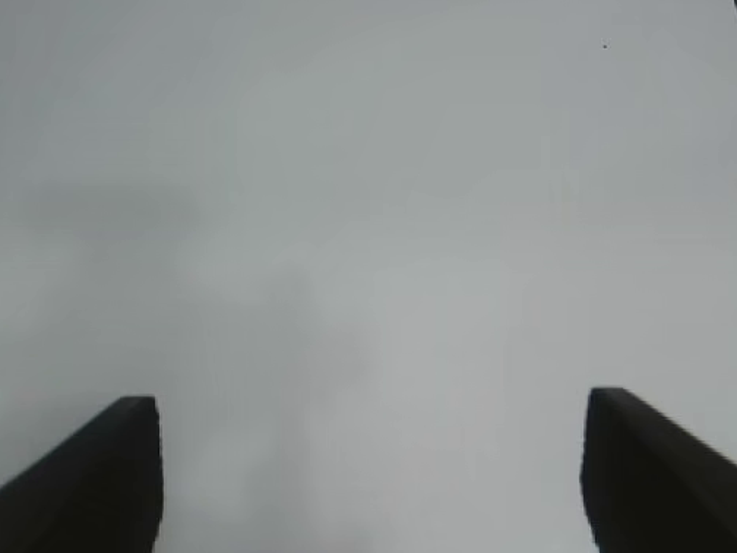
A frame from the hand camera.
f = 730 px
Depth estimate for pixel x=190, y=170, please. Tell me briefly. In camera coordinates, pixel x=190, y=170 has a depth of 0.412 m.
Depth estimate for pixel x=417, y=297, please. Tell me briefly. In camera coordinates, pixel x=417, y=297 has a depth of 0.377 m.
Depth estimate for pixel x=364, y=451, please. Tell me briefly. In camera coordinates, pixel x=364, y=451 has a depth of 0.339 m.
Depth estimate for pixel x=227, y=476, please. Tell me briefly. In camera coordinates, pixel x=227, y=476 has a depth of 0.332 m.
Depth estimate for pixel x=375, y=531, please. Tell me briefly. In camera coordinates, pixel x=375, y=531 has a depth of 0.322 m.
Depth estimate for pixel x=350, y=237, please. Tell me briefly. In camera coordinates, pixel x=350, y=237 has a depth of 0.393 m.
